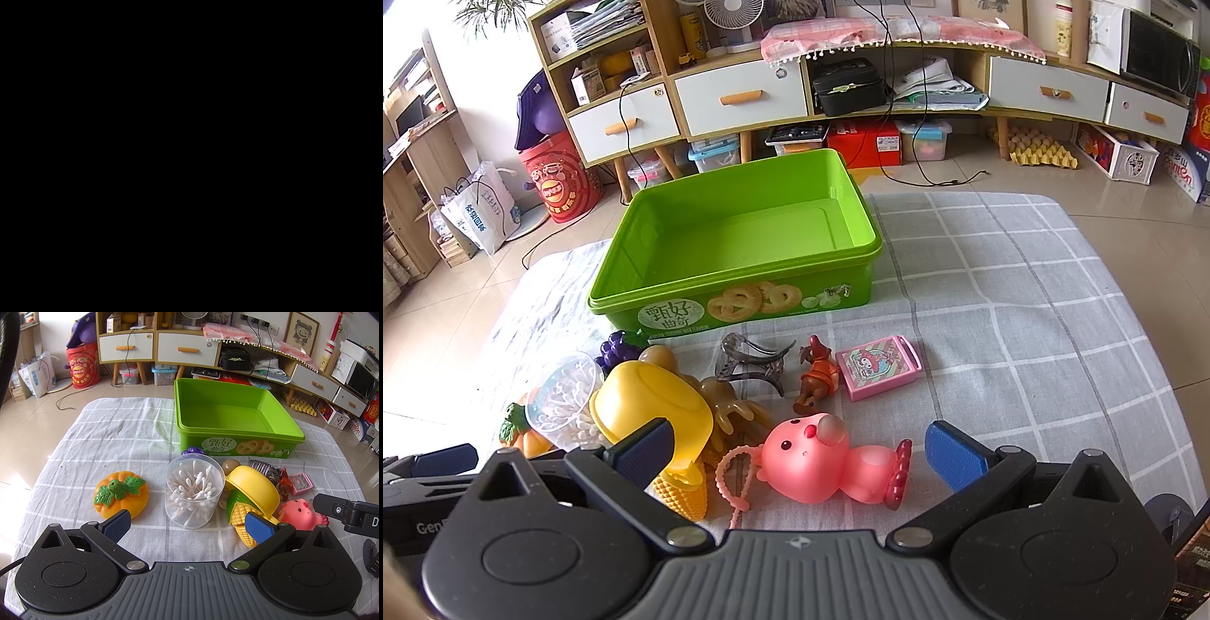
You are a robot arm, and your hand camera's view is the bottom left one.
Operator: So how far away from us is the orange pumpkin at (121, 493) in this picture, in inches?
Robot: 9.0 inches
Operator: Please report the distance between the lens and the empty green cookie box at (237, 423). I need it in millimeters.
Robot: 394 millimeters
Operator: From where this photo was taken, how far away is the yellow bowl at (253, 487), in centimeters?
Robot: 17.7 centimeters
